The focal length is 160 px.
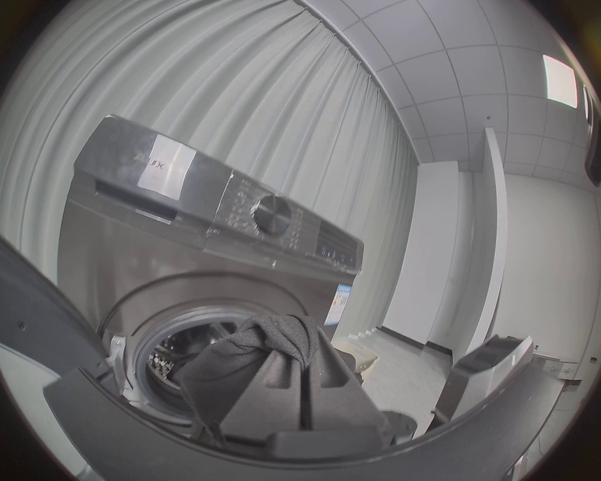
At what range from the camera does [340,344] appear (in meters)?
0.886

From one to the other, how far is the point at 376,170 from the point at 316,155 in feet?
2.683

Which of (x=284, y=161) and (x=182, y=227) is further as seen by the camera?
(x=284, y=161)

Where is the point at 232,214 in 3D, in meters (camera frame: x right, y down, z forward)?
(-0.095, -0.034, 0.214)

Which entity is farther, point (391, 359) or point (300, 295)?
point (391, 359)

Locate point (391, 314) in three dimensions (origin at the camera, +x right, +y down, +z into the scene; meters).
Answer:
(1.365, 1.124, 2.120)

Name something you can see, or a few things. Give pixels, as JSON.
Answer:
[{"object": "cloth", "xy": [262, 336]}]

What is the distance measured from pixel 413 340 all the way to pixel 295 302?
251.0cm

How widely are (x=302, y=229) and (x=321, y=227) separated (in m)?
0.052

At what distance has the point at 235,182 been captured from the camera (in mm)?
219

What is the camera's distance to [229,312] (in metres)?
0.242

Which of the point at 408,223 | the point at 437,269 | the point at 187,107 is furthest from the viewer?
the point at 408,223

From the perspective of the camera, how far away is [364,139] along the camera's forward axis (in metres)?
1.287

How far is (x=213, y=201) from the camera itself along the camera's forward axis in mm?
198

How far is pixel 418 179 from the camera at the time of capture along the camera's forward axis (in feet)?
7.928

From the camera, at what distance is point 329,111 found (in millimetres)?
1008

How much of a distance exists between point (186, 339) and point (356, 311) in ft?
5.041

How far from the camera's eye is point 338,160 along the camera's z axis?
3.602 ft
